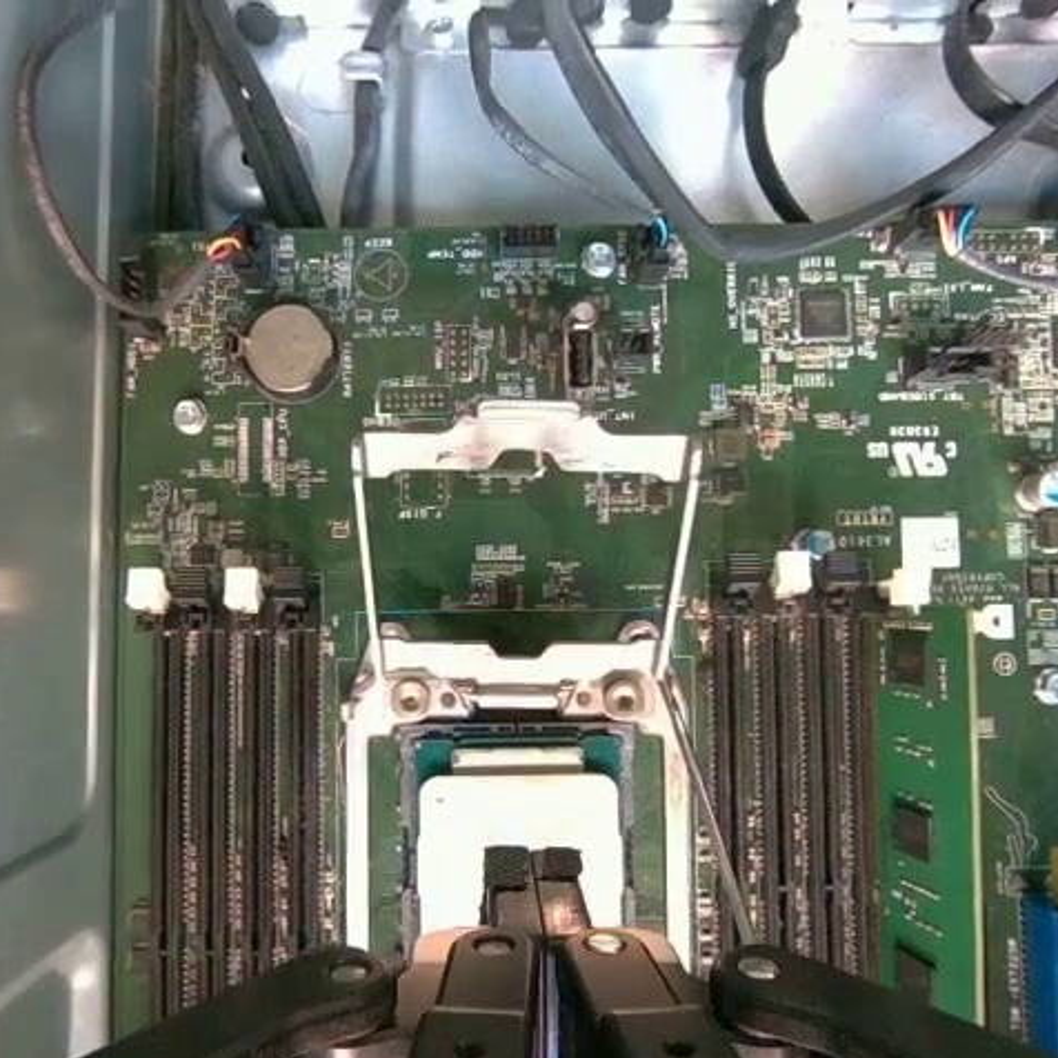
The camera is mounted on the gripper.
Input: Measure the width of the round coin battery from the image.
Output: 2.1 centimeters
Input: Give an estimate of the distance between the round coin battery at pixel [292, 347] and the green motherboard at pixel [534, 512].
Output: 6.6 centimeters
